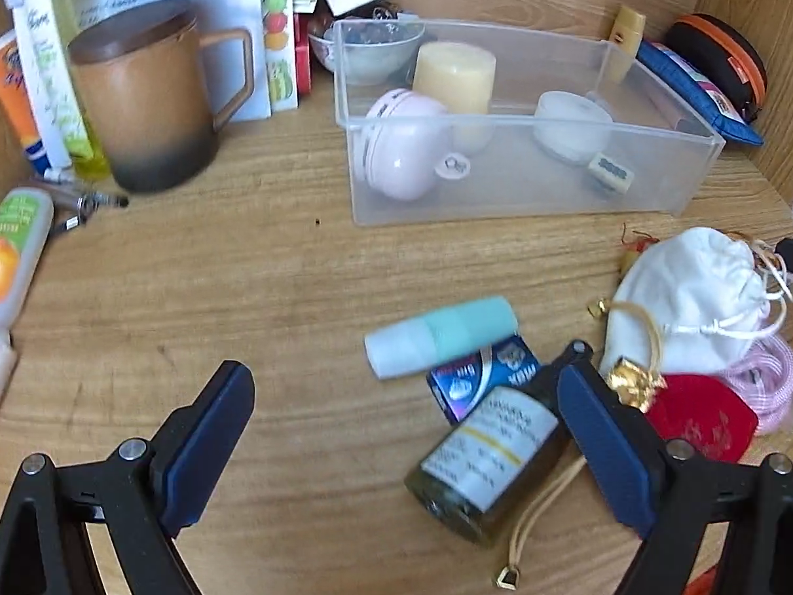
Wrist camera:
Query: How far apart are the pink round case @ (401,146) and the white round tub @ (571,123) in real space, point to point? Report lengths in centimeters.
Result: 9.0 centimeters
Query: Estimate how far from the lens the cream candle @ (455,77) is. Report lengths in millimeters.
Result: 235 millimeters
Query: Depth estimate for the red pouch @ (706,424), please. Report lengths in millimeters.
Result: 122 millimeters
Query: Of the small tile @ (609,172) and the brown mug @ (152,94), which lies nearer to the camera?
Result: the brown mug
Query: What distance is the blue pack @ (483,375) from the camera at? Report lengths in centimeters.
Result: 16.9 centimeters
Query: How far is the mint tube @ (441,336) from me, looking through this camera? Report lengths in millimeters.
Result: 175 millimeters
